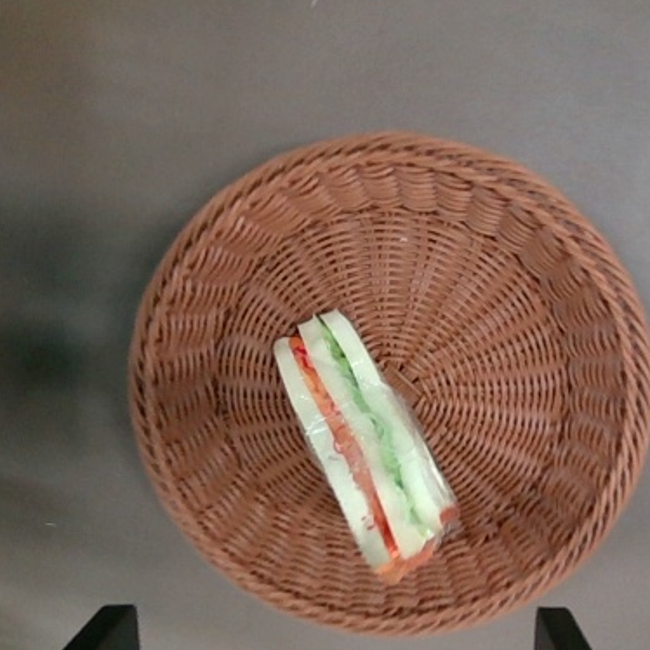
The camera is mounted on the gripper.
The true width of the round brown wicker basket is 28.9 cm.
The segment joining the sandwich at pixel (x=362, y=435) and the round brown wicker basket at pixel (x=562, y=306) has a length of 13.9 cm.
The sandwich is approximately 5.5 cm in width.
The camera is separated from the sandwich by 34.8 cm.
